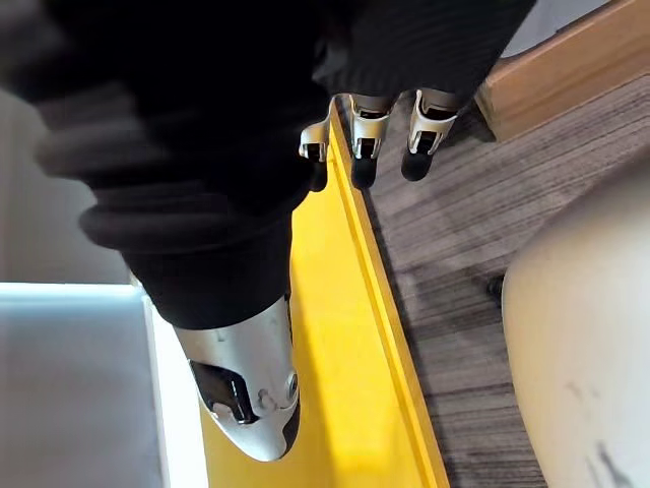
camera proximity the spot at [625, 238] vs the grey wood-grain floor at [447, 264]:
The spot at [625, 238].
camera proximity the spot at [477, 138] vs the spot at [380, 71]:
The spot at [380, 71].
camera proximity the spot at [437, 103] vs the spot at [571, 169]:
The spot at [437, 103].
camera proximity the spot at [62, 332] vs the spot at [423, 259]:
The spot at [423, 259].
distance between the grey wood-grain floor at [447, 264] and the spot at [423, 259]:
4.9cm.
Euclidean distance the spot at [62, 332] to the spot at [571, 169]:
116.0cm.
